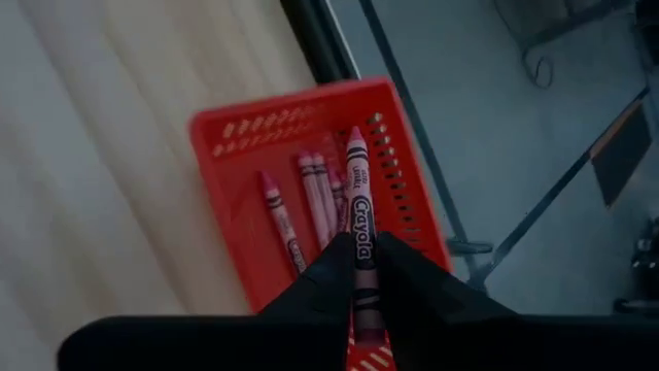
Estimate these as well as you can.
The pinkish-red crayon located at <357, 201> closer than 0.2 m to the lens? Return a boolean.
true
Give me the range from the camera to the red bin located at <229, 176>.
0.19 m
Between point <535, 240> and point <382, 94>, which is further from where the shot was taken?
point <535, 240>
What depth does the camera see point <558, 127> at?
2.26 m
camera to point <603, 295> distance pls
2.35 m
Which is at less depth: point <554, 171> or point <395, 22>?
point <395, 22>
How much is the distance from point <535, 240> to the pinkish-red crayon located at <357, 201>?
2.20 m
Depth reading at point <29, 78>?
0.15 m
